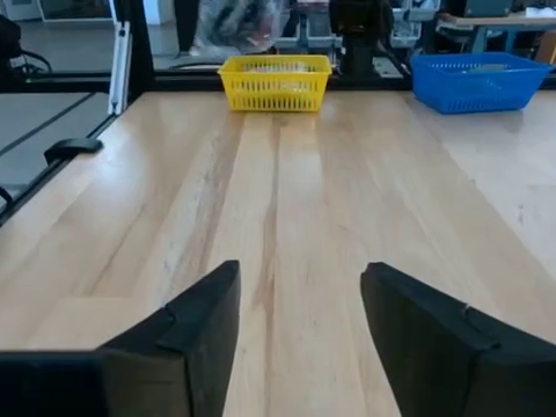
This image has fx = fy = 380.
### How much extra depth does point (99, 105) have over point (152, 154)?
Approx. 16.5 cm

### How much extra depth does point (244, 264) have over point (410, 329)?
Approx. 19.1 cm

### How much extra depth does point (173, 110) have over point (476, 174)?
Approx. 16.3 cm

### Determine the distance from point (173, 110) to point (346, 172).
Approx. 29.4 cm

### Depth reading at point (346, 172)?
Approx. 39.3 cm

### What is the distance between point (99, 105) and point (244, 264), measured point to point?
Approx. 45.7 cm

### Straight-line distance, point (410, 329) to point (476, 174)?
Approx. 35.8 cm

